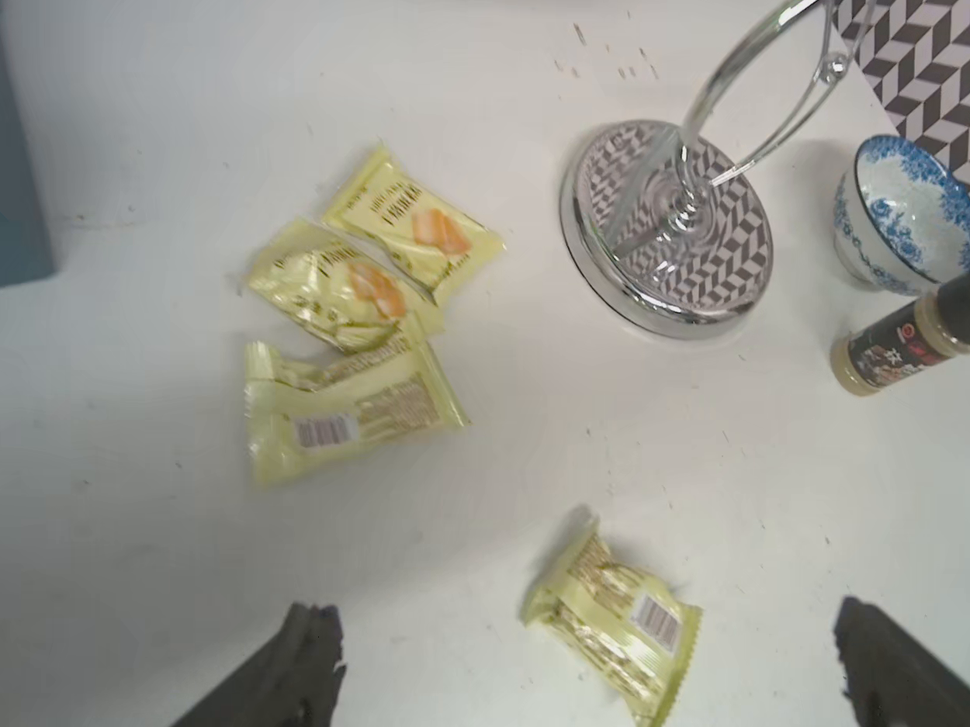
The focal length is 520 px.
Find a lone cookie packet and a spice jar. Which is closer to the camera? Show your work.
Lone cookie packet: pixel (612, 636), depth ≈ 22.8 cm
Spice jar: pixel (926, 334), depth ≈ 30.2 cm
Compare the depths: 22.8 < 30.2
Answer: lone cookie packet
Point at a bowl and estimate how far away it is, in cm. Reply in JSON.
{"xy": [911, 229], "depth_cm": 39.5}
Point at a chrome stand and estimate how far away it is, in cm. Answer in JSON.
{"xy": [666, 229], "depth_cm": 33.0}
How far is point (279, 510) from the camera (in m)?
0.218
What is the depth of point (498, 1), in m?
0.398
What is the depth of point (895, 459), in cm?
34.9
